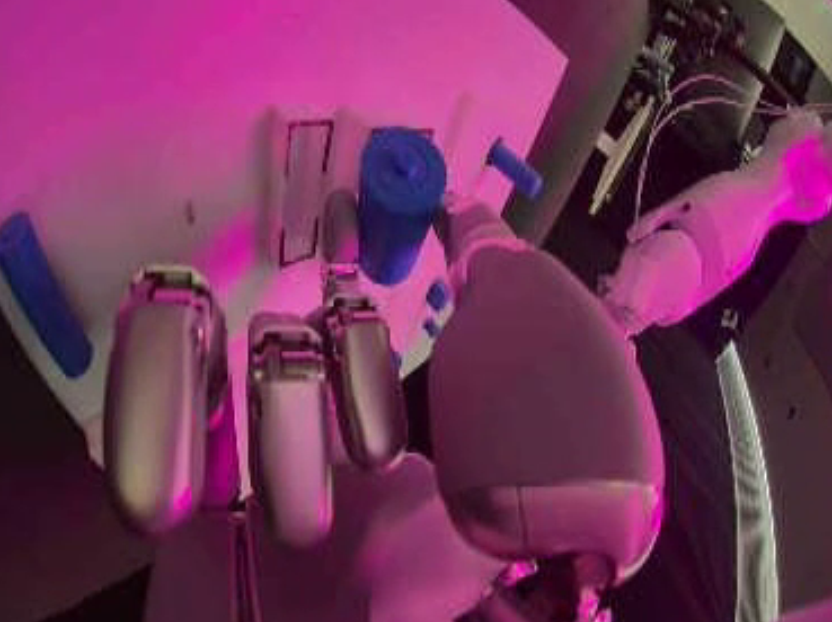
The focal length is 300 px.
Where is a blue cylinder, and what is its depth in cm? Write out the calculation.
Pixel: (526, 181)
Edges: (492, 148), (538, 191)
Size in the image = √((538 - 492)² + (191 - 148)²) = 63 px
True size ≈ 4.4 cm
Distance = focal length × true size / size in the image = 300 × 4.4 / 63 = 21.0 cm
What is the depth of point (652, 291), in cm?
27.7
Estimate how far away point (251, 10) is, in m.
0.076
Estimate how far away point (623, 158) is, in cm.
125.2
